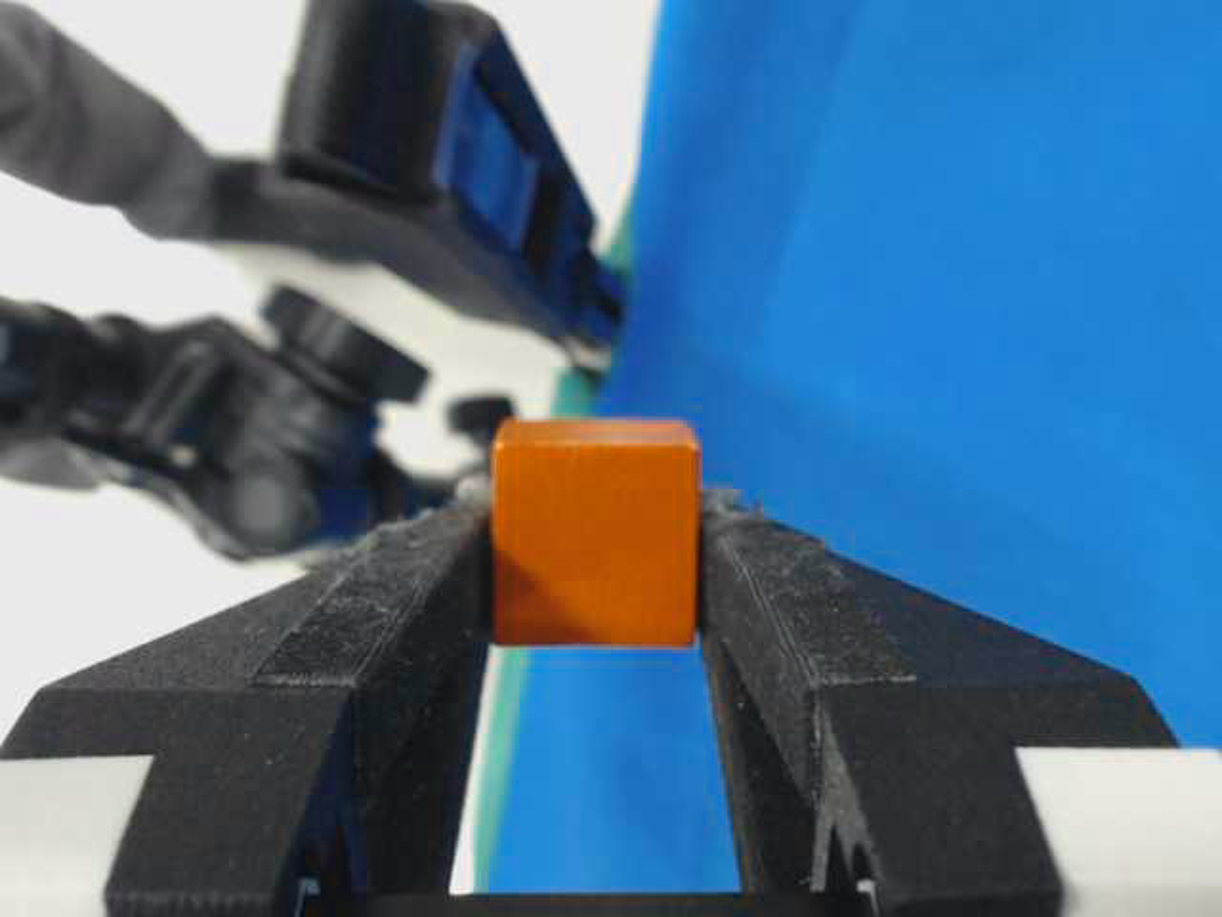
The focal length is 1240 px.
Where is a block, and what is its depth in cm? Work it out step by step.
Location: (596, 507)
Edges: (493, 533), (697, 533)
Apparent size = 697 − 493 = 204 px
Physical size ≈ 2.5 cm
Depth = focal length × physical size / apparent size = 1240 × 2.5 / 204 = 15.2 cm
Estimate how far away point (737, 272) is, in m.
0.410
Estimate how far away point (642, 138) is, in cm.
40.3
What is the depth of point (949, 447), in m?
0.399
